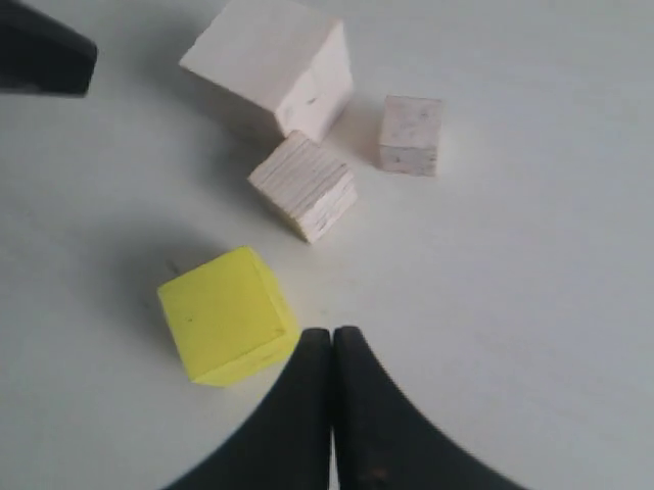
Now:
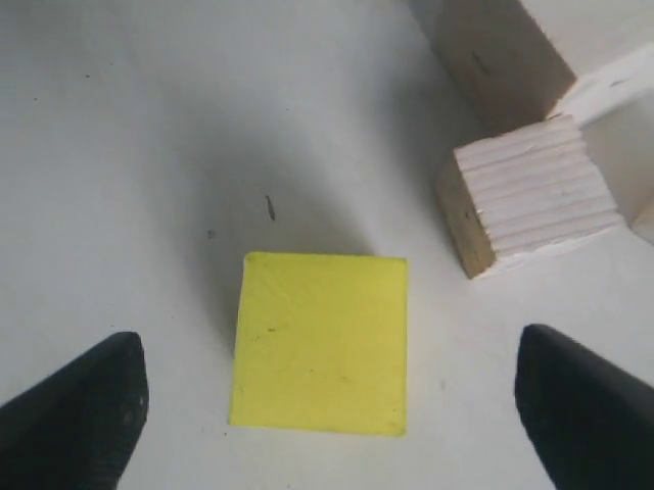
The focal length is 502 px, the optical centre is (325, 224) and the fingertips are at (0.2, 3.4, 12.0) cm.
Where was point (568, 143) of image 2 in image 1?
[303, 144]
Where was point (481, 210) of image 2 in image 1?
[276, 200]
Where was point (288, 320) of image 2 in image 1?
[196, 310]
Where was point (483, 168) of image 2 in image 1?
[268, 178]
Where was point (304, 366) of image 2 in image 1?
[216, 328]
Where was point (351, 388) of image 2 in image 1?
[246, 324]
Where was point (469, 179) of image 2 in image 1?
[264, 187]
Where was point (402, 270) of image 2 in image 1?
[244, 251]
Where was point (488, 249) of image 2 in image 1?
[293, 218]
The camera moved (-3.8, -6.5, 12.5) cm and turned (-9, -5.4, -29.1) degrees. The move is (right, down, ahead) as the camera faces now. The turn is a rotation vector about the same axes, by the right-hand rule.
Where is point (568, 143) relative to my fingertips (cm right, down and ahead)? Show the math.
Same point in image 1: (303, 144)
Lens distortion: small
With the camera's turn undone = (303, 144) rotated by (9, 5.4, 29.1) degrees = (412, 75)
Disparity in x = 412 - 568 = -156 px
Pixels from centre = 412 - 325 = 87 px
Depth = (focal length * move right - pixels from centre * move ahead) / disparity = (502 * (-3.8) - 87 * 12.5) / (-156) = (-1907.6 - 1087.5) / (-156) = -2995.1 / (-156) = 19.2 cm
Right of the camera = (x - centre x) * depth / focal length = (568 - 325) * 19.2 / 502 = 9.3 cm
Down from the camera = (y - centre y) * depth / focal length = (143 - 224) * 19.2 / 502 = -3.1 cm
From the fingertips = (right, down, depth) - fingertips = (9.3, -3.1, 19.2) - (0.2, 3.4, 12.0) = (9.1, -6.5, 7.2) cm
Would the fingertips close on that exact spot? no
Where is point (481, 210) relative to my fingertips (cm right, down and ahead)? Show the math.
Same point in image 1: (276, 200)
Lens distortion: small
With the camera's turn undone = (276, 200) rotated by (9, 5.4, 29.1) degrees = (359, 114)
Disparity in x = 359 - 481 = -122 px
Pixels from centre = 359 - 325 = 34 px
Depth = (focal length * move right - pixels from centre * move ahead) / disparity = (502 * (-3.8) - 34 * 12.5) / (-122) = (-1907.6 - 425) / (-122) = -2332.6 / (-122) = 19.1 cm
Right of the camera = (x - centre x) * depth / focal length = (481 - 325) * 19.1 / 502 = 5.9 cm
Down from the camera = (y - centre y) * depth / focal length = (210 - 224) * 19.1 / 502 = -0.5 cm
From the fingertips = (right, down, depth) - fingertips = (5.9, -0.5, 19.1) - (0.2, 3.4, 12.0) = (5.7, -3.9, 7.1) cm
Would the fingertips close on that exact spot? no
